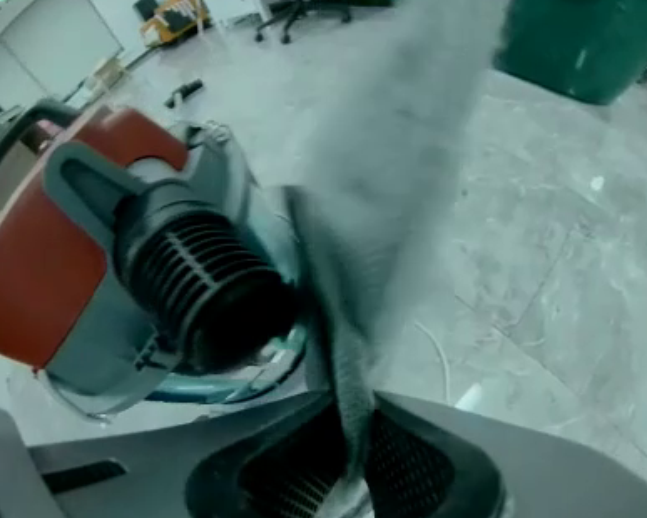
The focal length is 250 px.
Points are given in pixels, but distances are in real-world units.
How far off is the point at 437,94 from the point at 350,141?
0.342 m

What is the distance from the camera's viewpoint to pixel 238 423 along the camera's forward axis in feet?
0.239

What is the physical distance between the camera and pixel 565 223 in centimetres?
39.8

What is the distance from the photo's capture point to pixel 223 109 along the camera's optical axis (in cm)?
102.7

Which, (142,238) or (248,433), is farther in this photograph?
(142,238)

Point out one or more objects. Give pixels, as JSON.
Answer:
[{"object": "vacuum cleaner", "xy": [64, 259]}]

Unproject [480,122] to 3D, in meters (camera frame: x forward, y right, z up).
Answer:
(0.580, 0.428, 0.387)

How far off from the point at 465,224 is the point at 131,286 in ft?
1.748

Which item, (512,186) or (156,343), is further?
(512,186)

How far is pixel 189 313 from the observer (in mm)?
82

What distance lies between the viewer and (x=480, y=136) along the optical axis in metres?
0.559

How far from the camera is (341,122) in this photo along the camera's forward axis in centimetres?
72.8

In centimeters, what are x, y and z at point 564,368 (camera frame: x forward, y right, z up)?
(30.0, 40.9, -18.7)

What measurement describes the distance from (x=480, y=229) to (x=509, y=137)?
32.3cm

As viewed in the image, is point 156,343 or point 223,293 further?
point 156,343

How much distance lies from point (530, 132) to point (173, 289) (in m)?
0.832

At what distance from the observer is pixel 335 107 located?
777 mm

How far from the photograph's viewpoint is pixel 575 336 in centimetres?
31.2
